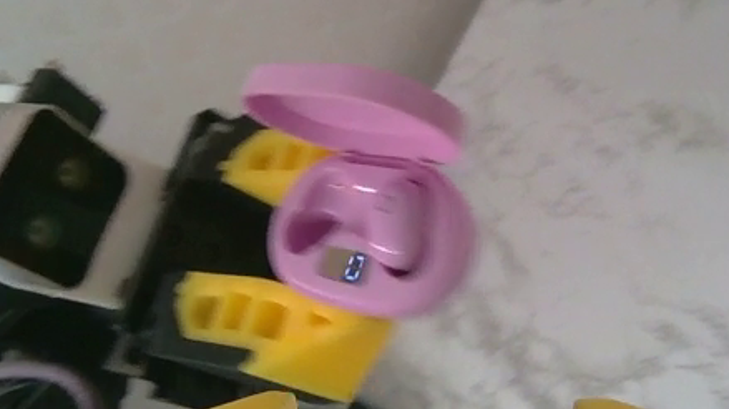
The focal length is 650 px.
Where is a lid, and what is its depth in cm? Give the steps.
Position in the image: (341, 107)
Opposite edges: (245, 95), (462, 122)
Span in pixels = √((462 − 245)² + (122 − 95)²) = 219 px
True span ≈ 5.3 cm
Distance = focal length × true span / span in pixels = 650 × 5.3 / 219 = 15.7 cm
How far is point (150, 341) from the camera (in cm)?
19.6
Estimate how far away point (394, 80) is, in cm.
13.8
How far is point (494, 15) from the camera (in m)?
0.760
